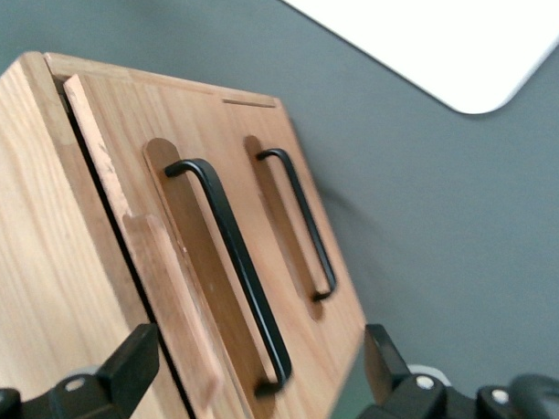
**Question:** Work out which of the handle at (240, 261) and pixel (551, 5) is closer to the camera. Tell me briefly.
**Answer:** The handle at (240, 261).

**Question:** The drawer at (179, 293) or pixel (462, 353), farther from camera? Tell me briefly.
**Answer:** Looks like pixel (462, 353).

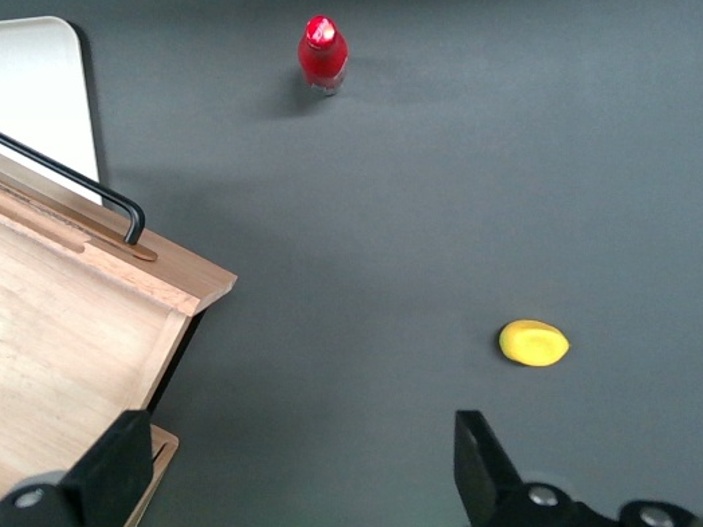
**Question:** Work out which of the drawer at (14, 352) and pixel (336, 317) is closer to the camera. Tell me briefly.
**Answer:** The drawer at (14, 352).

**Question:** Pixel (548, 56) or pixel (183, 280), farther from camera? Tell me briefly.
**Answer:** Looks like pixel (548, 56).

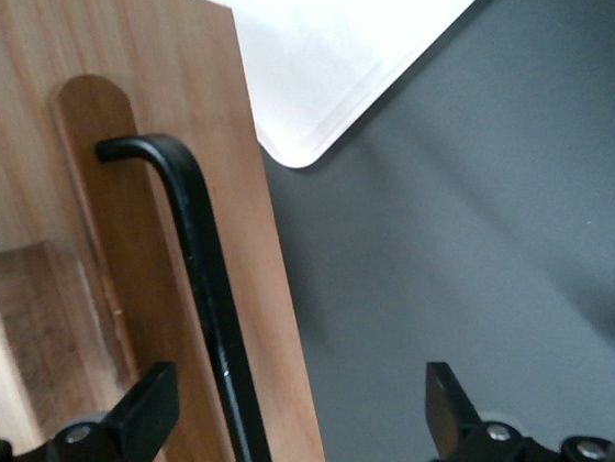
**Question:** Work out which of pixel (448, 259) and the handle at (204, 279) is closer to the camera. Tell me briefly.
**Answer:** The handle at (204, 279).

**Question:** Pixel (31, 273) or pixel (588, 92), farther from camera? Tell me briefly.
**Answer:** Looks like pixel (588, 92).

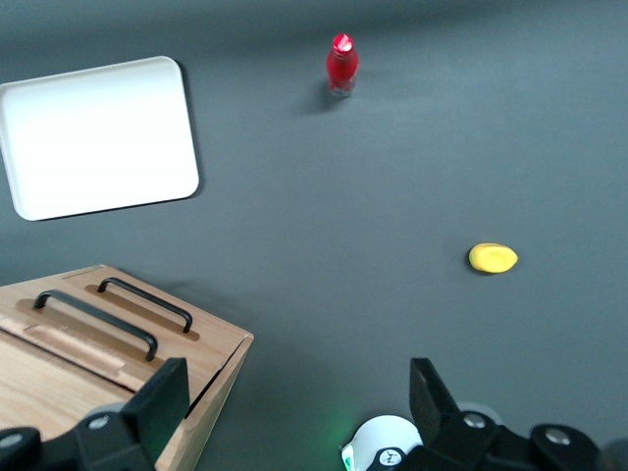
**Question:** Work out which of the top drawer at (99, 339) and pixel (524, 127) is closer to the camera. Tell me briefly.
**Answer:** The top drawer at (99, 339).

